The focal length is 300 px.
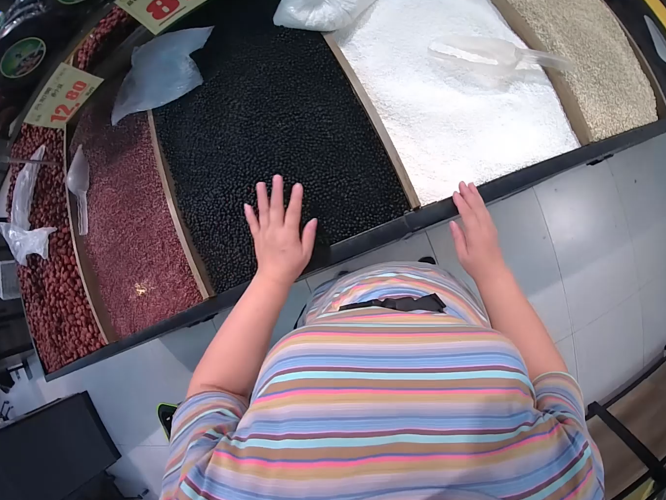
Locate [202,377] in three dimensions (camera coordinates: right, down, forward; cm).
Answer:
(-17.8, 17.1, 35.3)

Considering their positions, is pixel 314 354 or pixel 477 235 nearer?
pixel 314 354

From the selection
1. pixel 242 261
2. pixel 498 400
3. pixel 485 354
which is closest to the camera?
pixel 498 400

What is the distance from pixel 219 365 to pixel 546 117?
0.709m

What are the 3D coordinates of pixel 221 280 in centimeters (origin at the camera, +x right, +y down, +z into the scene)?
(-22.0, 5.8, 56.4)

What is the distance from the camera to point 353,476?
5.77 inches

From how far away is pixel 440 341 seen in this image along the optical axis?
23.2 cm

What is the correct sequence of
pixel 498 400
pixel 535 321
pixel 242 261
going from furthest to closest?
1. pixel 242 261
2. pixel 535 321
3. pixel 498 400

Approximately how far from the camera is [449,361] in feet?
0.723

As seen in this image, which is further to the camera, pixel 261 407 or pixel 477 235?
pixel 477 235

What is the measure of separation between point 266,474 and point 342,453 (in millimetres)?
55

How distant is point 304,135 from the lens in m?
0.483

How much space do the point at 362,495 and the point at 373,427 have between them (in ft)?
0.180

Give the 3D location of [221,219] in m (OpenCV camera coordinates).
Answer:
(-0.202, -0.057, 0.518)

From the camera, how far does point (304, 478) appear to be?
0.152 m

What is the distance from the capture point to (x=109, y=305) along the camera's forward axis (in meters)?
0.636

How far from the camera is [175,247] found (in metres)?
0.586

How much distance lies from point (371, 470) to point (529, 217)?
1.401 m

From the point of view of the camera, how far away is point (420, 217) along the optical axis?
478 millimetres

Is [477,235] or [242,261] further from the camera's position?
[242,261]

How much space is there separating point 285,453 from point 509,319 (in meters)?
0.341

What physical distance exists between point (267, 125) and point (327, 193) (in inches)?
6.29

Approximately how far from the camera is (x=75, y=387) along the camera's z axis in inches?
67.93
